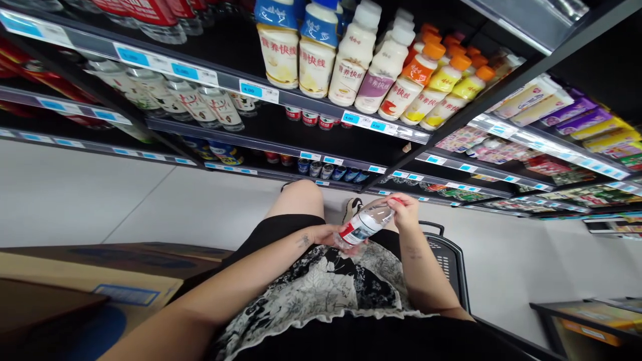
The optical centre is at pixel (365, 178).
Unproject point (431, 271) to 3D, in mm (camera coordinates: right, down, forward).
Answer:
(131, 243, 315)

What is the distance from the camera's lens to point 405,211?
1.015ft

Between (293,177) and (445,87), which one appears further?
(293,177)

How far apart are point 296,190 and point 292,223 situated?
0.12m

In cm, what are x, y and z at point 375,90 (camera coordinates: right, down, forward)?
(2.2, -26.3, 35.9)

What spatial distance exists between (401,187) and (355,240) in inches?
35.02

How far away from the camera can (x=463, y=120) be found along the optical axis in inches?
16.30

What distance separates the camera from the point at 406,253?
340 mm

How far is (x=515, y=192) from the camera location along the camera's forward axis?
1033 millimetres

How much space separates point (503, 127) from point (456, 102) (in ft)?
0.56

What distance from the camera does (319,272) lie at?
298mm

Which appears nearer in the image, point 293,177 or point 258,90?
point 258,90

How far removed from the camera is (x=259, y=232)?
39.5 cm

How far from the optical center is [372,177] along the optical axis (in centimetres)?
92.3

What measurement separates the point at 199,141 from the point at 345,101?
714mm

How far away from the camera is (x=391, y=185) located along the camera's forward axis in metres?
1.14

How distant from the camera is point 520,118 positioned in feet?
1.38

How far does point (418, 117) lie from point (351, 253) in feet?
1.57

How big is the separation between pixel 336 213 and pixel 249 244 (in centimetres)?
60.7

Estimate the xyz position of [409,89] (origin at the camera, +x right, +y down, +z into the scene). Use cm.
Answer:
(9.6, -25.8, 34.9)
